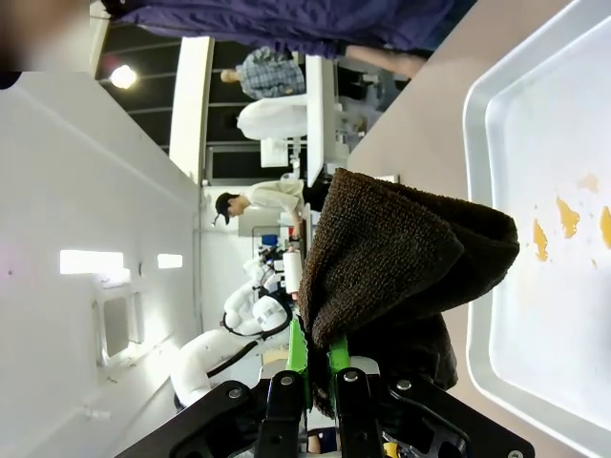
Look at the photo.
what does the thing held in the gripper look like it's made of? Terry-style fabric
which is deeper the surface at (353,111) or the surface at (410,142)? The surface at (353,111)
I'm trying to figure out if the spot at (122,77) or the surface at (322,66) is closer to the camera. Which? The surface at (322,66)
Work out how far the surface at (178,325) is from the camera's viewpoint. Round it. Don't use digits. Four hundred fifty-three centimetres
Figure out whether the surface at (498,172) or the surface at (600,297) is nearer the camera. The surface at (600,297)
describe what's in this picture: A gripper with green tips holds a dark brown cloth beside a white tray with orange-yellow spills, with people and a white robot arm in the room behind, all seen sideways.
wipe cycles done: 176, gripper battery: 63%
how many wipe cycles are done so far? 176 cycles
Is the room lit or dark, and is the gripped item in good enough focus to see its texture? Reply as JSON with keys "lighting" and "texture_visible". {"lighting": "lit", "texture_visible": true}
